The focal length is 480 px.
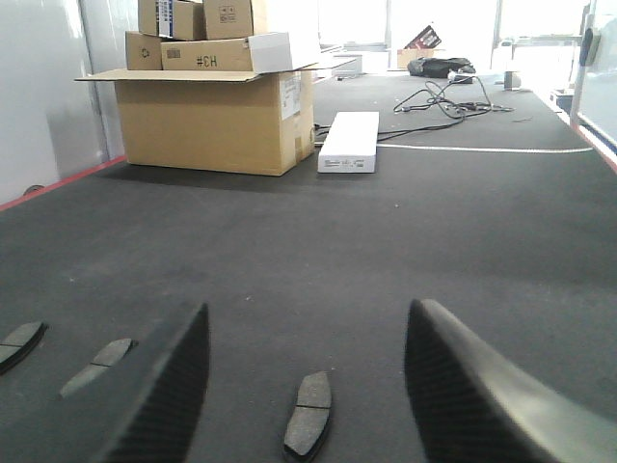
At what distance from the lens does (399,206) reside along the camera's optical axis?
964 mm

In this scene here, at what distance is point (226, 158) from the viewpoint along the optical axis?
1.208m

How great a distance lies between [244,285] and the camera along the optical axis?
69.1cm

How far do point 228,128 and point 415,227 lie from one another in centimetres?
54.8

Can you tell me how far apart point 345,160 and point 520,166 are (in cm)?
43.6

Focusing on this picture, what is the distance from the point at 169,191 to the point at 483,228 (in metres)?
0.687

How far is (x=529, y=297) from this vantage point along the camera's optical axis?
0.638 meters

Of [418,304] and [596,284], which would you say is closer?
[418,304]

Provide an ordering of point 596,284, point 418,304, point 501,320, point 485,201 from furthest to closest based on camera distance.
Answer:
point 485,201 > point 596,284 > point 501,320 > point 418,304

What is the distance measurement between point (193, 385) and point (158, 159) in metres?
1.247

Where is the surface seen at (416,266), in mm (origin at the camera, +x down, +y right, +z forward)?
(78, 165, 728)

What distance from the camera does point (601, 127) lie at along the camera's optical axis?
1406 millimetres

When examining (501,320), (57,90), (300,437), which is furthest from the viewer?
(57,90)

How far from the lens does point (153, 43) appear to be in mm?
1210

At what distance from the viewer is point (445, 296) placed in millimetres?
647

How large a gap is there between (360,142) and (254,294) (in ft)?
2.346

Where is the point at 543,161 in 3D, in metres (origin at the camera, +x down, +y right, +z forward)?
(-0.139, 0.596, 1.221)

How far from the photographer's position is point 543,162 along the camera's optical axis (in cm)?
121.2

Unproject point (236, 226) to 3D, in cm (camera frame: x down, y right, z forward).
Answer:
(1.9, -13.6, 89.5)

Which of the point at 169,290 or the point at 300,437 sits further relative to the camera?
the point at 169,290

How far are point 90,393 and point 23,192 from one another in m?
1.241

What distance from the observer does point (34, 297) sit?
0.679 meters
